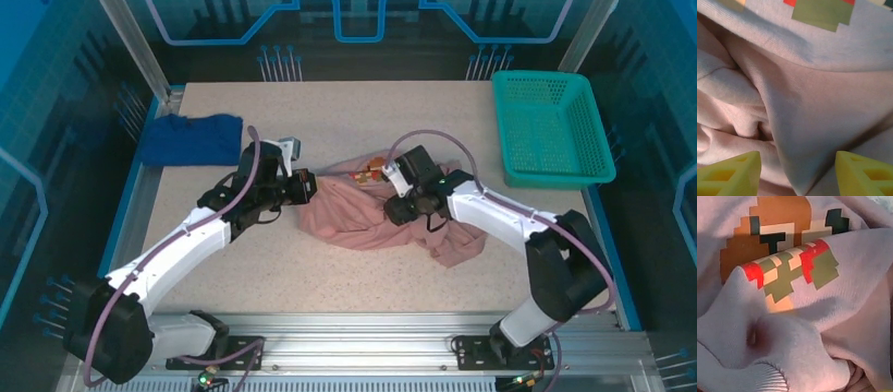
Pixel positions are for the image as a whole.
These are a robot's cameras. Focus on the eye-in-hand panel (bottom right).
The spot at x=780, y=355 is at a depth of 18 centimeters.
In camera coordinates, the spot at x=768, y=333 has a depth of 20 centimeters.
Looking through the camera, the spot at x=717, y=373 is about 16 centimeters away.
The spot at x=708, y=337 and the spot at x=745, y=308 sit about 3 centimeters from each other.
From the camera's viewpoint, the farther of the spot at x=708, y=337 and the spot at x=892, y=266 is the spot at x=892, y=266.
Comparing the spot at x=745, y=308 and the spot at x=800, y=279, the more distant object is the spot at x=800, y=279.
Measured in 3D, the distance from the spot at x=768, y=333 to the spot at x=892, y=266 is 16 centimeters.
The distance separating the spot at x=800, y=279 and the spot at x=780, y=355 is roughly 8 centimeters.
